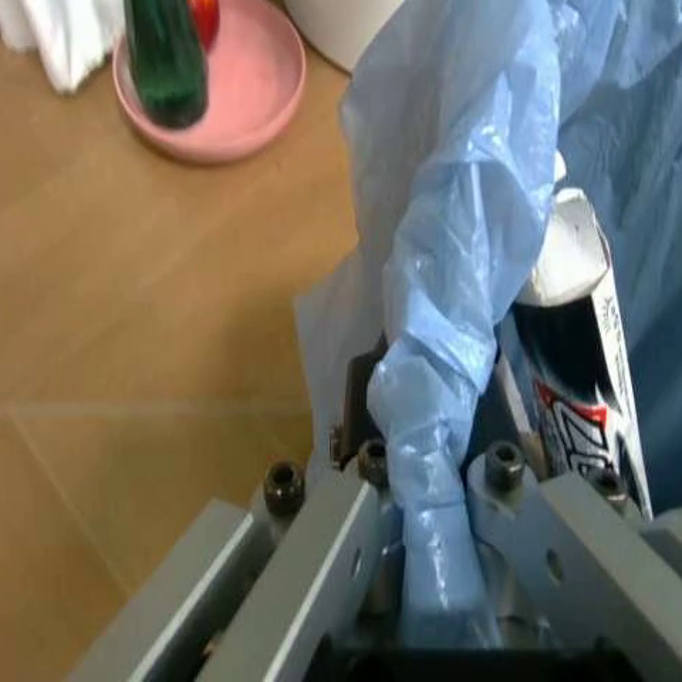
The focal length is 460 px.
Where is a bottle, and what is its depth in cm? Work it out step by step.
Location: (166, 50)
Opposite edges: (131, 66), (205, 58)
Apparent size = √((205 - 131)² + (66 - 58)²) = 74 px
Real size ≈ 7.3 cm
Depth = focal length × real size / apparent size = 460 × 7.3 / 74 = 45.4 cm
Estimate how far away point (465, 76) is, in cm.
10.9
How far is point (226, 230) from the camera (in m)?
0.474
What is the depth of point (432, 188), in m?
0.107
